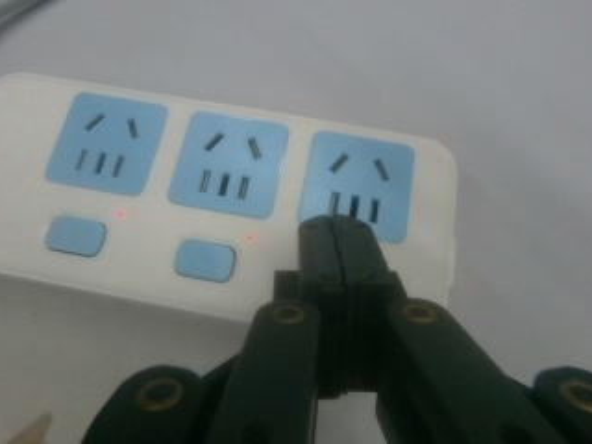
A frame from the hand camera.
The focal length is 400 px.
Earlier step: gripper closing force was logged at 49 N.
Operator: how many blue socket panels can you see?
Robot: Three
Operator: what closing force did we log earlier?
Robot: The logged closing force was 49 N.
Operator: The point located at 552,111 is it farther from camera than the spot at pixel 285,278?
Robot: Yep.
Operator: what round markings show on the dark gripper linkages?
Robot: Brass-coloured rings
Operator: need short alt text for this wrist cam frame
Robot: Black gripper over a power strip
